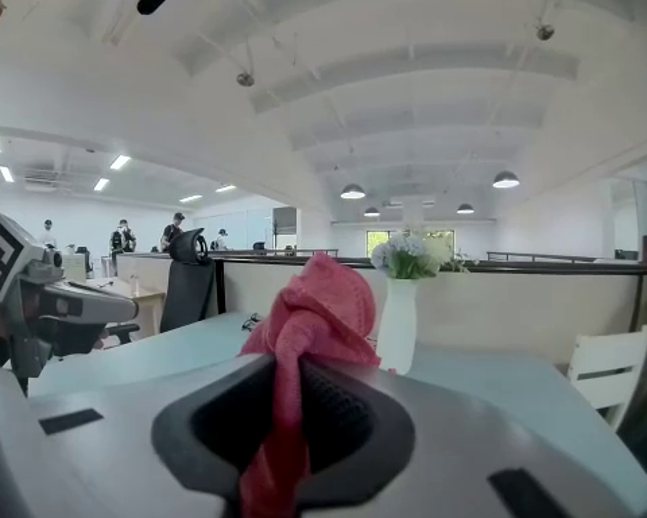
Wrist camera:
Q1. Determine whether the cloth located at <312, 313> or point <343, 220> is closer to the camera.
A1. cloth located at <312, 313>

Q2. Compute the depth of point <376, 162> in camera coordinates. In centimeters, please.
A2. 455.9

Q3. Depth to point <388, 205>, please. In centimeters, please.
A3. 599.8

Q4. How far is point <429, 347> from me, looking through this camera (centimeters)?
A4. 57.9

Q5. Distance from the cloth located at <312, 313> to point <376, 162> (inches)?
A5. 204.0

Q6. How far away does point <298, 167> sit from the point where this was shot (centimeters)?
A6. 468.1

